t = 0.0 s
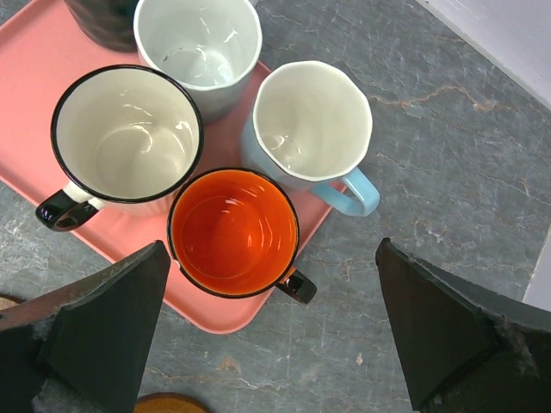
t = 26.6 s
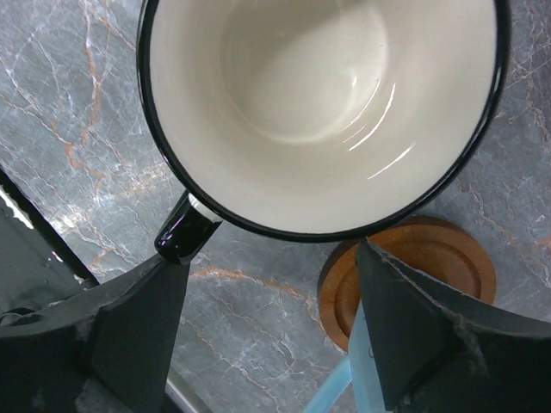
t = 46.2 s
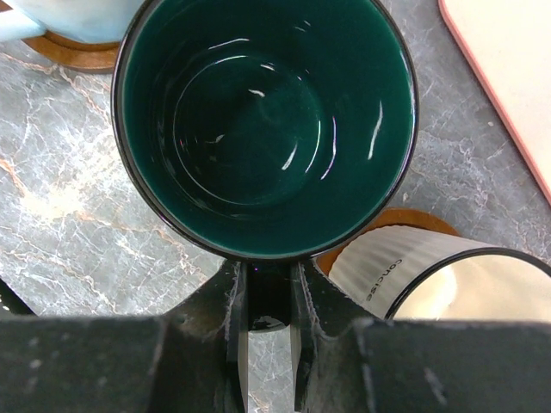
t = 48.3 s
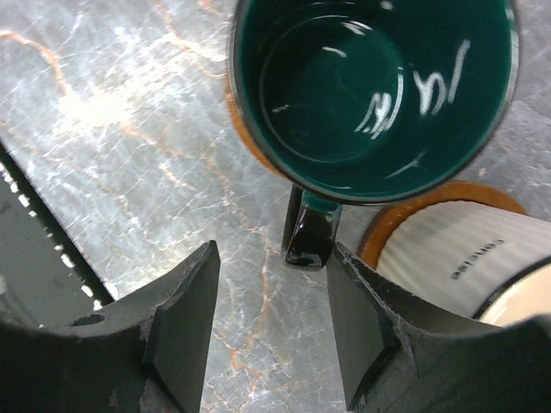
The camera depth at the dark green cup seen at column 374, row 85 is 18.2 centimetres.
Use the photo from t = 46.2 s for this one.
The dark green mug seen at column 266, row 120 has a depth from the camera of 15.6 centimetres.
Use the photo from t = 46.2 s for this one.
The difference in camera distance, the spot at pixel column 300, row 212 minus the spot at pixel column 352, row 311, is 6.1 centimetres.
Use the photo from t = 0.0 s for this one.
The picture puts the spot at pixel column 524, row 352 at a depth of 6.2 centimetres.
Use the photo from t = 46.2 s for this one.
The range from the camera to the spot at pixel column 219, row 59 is 14.2 centimetres.
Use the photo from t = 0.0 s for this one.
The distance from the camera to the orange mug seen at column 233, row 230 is 33.1 centimetres.
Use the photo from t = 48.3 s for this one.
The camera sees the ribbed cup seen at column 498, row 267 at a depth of 12.0 centimetres.
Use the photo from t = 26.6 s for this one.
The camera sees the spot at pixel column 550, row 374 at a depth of 5.0 centimetres.
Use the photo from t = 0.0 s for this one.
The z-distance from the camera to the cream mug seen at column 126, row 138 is 31.7 centimetres.
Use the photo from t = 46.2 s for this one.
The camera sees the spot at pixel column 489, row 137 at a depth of 24.4 centimetres.
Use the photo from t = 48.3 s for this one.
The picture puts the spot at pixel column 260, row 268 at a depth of 22.0 centimetres.
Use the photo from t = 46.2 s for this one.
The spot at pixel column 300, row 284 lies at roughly 9.7 centimetres from the camera.
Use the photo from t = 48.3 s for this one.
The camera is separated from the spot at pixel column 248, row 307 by 22.5 centimetres.
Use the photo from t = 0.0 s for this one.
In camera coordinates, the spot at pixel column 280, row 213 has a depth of 28.1 centimetres.
